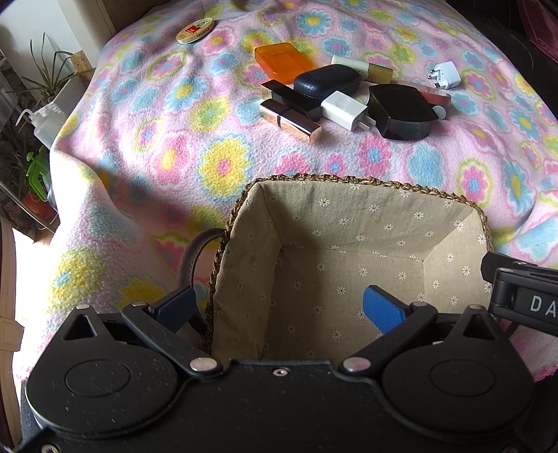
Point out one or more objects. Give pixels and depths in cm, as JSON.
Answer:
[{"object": "white charger", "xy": [344, 109], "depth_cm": 22.8}, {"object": "black case", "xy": [326, 83], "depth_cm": 24.4}, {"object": "gold tube", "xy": [362, 68], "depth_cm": 27.4}, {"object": "cloth-lined woven basket", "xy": [366, 183], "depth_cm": 21.3}, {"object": "orange box", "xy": [282, 60], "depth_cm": 29.1}, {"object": "black compact", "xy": [399, 111], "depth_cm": 21.4}]

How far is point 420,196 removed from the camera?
0.204m

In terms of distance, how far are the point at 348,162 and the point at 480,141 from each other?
170mm

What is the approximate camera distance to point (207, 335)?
163 millimetres

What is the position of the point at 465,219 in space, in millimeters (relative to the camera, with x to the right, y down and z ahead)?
(176, -7, 205)

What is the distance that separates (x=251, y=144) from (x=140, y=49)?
0.317 metres

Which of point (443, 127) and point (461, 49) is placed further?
point (461, 49)

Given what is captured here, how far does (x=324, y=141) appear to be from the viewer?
24.2 cm

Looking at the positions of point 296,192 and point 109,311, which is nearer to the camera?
point 109,311

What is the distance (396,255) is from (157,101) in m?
0.357

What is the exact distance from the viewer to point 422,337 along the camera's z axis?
0.075 meters

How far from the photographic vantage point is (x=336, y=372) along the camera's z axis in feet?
0.186

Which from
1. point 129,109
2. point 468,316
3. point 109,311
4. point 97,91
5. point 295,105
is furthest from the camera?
point 97,91

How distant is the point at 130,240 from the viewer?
0.172 m

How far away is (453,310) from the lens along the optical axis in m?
0.204

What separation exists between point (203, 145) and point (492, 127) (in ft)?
1.209

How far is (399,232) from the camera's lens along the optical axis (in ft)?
0.788

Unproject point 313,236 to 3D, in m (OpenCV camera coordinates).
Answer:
(0.032, 0.009, 0.264)
